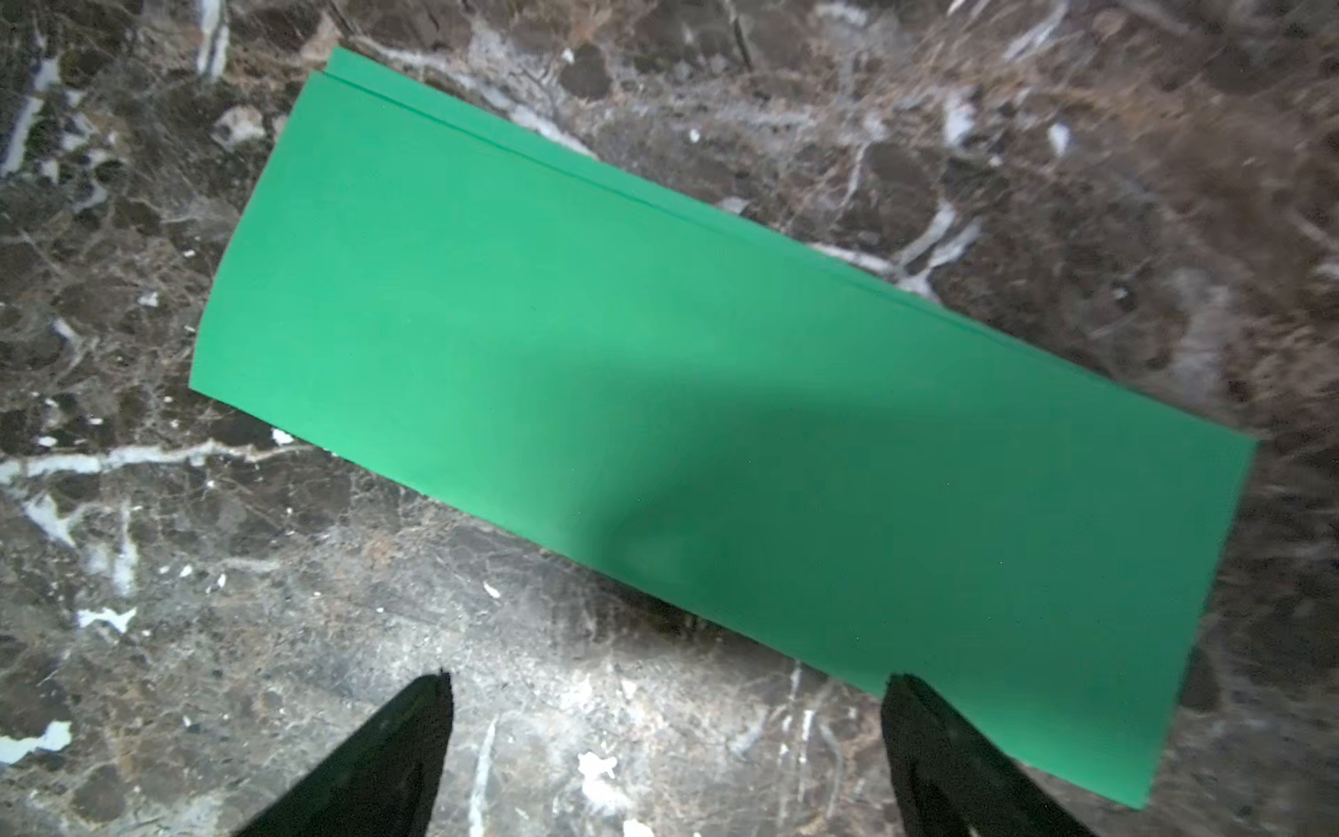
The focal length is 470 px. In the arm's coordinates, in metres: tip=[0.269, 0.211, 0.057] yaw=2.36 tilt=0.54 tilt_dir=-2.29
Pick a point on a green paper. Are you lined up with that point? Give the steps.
Green paper: pixel (551, 341)
Going straight down, the gripper lands at: (669, 621)
Offset right in the picture ≈ -0.036 m
Offset up in the picture ≈ 0.079 m
Picture right, in the arm's axes = (cos(yaw), sin(yaw)) = (cos(2.36), sin(2.36)) = (-0.710, 0.704)
Picture up, in the arm's axes = (-sin(yaw), cos(yaw)) = (-0.704, -0.710)
Move = offset right × picture right + offset up × picture up = -0.036 × (-0.710, 0.704) + 0.079 × (-0.704, -0.710) = (-0.030, -0.081) m
New position = tip + move = (0.269, 0.211) + (-0.030, -0.081) = (0.239, 0.130) m
Distance to move = √((-0.030)² + (-0.081)²) = 0.086 m
Lined up (within 0.02 m)? 0.086 ≥ 0.02, so no
